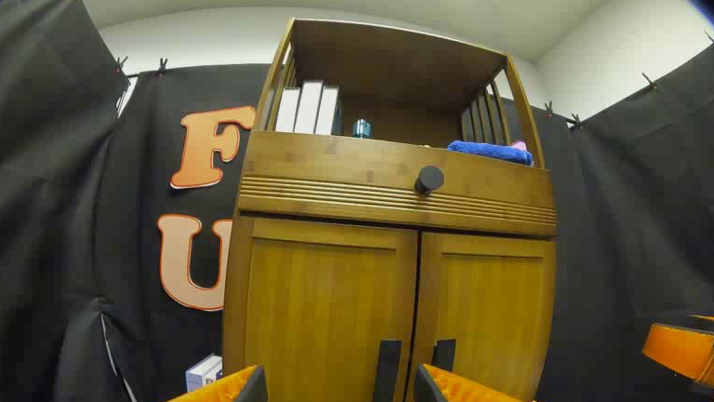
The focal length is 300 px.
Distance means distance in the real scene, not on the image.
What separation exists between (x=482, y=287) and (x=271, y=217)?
36.3 centimetres

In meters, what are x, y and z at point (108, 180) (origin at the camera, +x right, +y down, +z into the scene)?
(-0.822, -0.103, 0.735)

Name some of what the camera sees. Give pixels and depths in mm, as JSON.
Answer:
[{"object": "shoe cabinet", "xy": [390, 295], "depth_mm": 421}]

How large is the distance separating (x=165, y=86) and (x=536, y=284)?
4.430ft

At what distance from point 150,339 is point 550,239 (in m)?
1.17

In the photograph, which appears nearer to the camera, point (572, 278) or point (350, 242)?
point (350, 242)

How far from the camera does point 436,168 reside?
0.44 metres

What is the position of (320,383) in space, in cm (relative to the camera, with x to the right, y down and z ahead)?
(-5.3, 31.5, 37.2)

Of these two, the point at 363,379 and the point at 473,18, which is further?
the point at 473,18

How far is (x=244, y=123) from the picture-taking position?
2.814 ft

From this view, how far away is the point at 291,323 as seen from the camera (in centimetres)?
39.2

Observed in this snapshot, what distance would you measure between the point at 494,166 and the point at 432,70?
46.5 cm

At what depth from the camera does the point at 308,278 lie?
0.41m

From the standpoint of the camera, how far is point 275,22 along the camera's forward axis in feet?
4.43

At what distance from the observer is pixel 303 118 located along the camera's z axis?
0.57m

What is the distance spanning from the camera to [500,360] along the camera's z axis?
1.344ft

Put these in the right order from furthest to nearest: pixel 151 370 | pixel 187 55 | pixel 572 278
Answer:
pixel 187 55
pixel 572 278
pixel 151 370

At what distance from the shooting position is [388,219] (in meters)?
0.44
